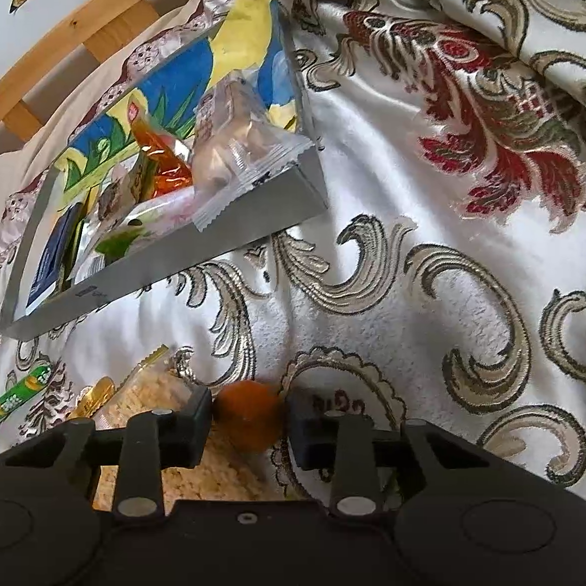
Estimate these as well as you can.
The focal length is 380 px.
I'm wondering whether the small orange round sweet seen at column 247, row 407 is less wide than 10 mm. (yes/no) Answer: No.
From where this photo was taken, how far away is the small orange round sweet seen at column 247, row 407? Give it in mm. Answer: Its depth is about 151 mm.
